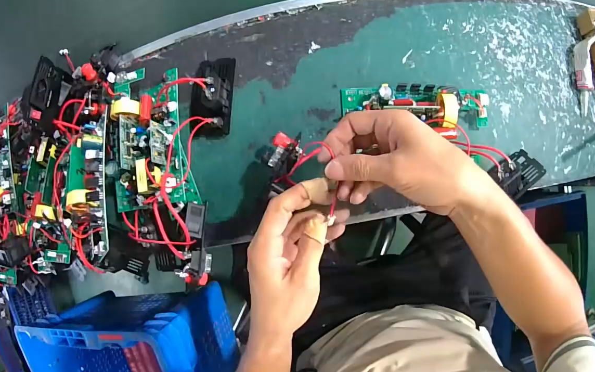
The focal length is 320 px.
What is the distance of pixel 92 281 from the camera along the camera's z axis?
48.13 inches

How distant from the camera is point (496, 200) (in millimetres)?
213

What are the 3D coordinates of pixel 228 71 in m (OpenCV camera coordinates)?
(-0.083, -0.138, 0.360)

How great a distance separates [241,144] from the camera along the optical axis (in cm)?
36.2

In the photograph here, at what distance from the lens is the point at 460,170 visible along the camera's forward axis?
0.213m

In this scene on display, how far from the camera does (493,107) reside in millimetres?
330

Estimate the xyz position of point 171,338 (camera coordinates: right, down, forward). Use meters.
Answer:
(-0.182, 0.212, 0.394)

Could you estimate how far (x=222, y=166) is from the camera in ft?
1.197

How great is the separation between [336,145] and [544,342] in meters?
0.306

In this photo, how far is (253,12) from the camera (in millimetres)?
369

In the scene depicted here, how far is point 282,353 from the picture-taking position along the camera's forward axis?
0.262 metres

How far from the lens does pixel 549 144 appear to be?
0.323 m

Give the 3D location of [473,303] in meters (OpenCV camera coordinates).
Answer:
(0.280, 0.183, 0.428)
